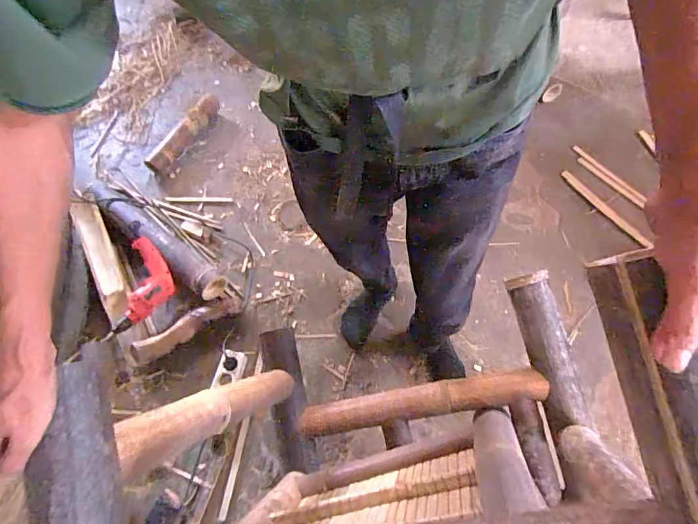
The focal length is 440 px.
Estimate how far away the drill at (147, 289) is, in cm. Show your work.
Endpoints: (139, 236), (109, 339)
Real span ≈ 29.5 cm
Span in the image = √((139 − 109)² + (339 − 236)²) = 107 px
Depth = focal length × real span ÷ span in the image = 440 × 29.5 ÷ 107 = 121.3 cm
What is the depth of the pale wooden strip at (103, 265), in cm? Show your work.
Endpoints: (80, 202), (121, 321)
Real span ≈ 35.5 cm
Span in the image = √((121 − 80)² + (321 − 202)²) = 126 px
Depth = focal length × real span ÷ span in the image = 440 × 35.5 ÷ 126 = 124.0 cm
